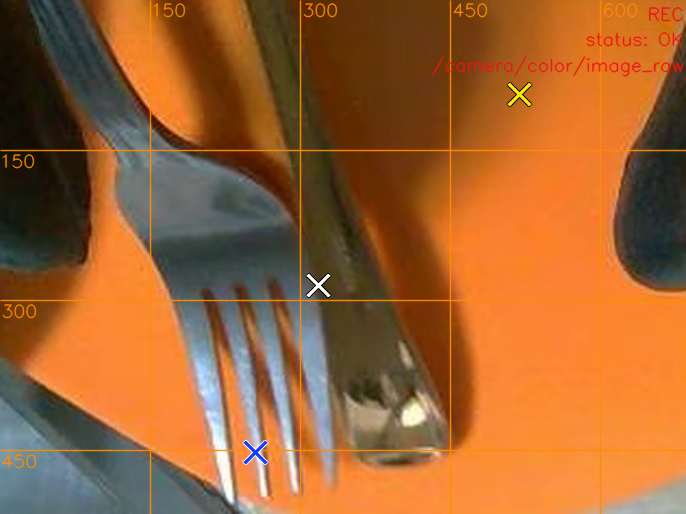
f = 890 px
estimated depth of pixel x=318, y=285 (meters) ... 0.139
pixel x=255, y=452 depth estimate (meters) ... 0.157
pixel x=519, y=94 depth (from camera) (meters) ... 0.116
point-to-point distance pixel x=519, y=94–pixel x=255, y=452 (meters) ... 0.079
